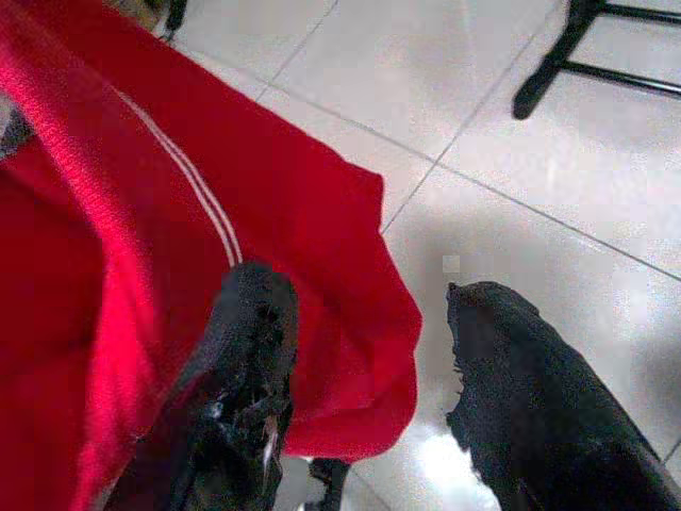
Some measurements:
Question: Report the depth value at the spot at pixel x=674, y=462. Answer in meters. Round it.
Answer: 0.58 meters

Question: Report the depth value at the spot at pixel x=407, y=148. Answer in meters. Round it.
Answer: 0.90 meters

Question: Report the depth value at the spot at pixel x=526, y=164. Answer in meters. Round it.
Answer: 0.80 meters

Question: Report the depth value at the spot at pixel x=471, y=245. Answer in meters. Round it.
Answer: 0.78 meters

